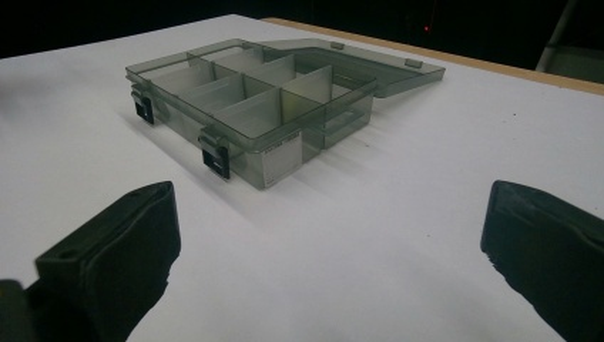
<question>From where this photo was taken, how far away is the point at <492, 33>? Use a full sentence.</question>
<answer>Measured from the camera, the point at <492, 33> is 151.8 centimetres away.</answer>
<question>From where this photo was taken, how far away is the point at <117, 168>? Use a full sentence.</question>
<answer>Measured from the camera, the point at <117, 168> is 23.1 centimetres away.</answer>
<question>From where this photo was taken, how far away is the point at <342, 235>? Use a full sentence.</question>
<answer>Measured from the camera, the point at <342, 235> is 17.7 centimetres away.</answer>
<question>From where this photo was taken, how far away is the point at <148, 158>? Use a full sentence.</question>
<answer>Measured from the camera, the point at <148, 158> is 24.1 centimetres away.</answer>
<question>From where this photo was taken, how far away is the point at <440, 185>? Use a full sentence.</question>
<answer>Measured from the camera, the point at <440, 185> is 20.9 centimetres away.</answer>
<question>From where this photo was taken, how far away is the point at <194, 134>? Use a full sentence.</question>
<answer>Measured from the camera, the point at <194, 134> is 23.8 centimetres away.</answer>
